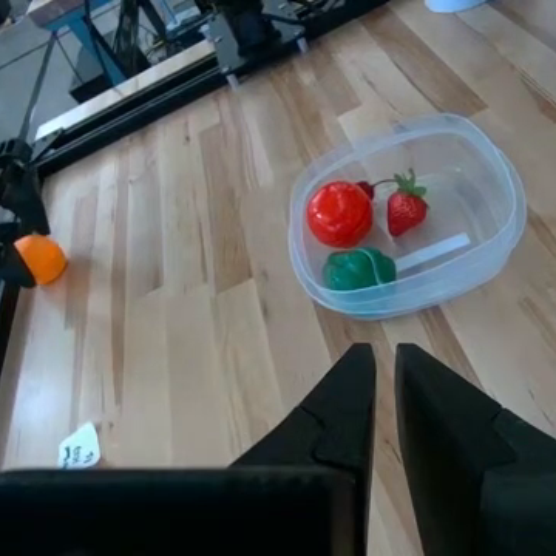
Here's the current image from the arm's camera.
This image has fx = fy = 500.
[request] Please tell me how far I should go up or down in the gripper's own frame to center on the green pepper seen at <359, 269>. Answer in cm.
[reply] down 5.8cm
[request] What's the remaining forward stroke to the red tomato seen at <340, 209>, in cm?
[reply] 29.6cm
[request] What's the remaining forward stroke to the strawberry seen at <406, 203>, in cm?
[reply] 29.6cm
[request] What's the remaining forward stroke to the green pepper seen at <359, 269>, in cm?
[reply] 24.2cm
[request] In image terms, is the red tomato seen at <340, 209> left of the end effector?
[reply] yes
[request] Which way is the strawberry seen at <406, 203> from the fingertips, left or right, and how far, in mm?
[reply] right 36mm
